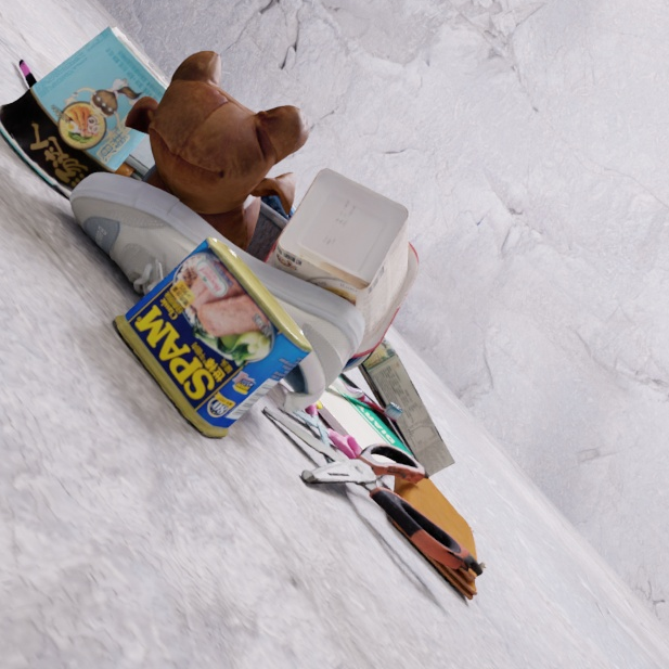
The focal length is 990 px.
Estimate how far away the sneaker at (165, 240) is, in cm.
72.9
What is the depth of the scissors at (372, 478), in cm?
81.5
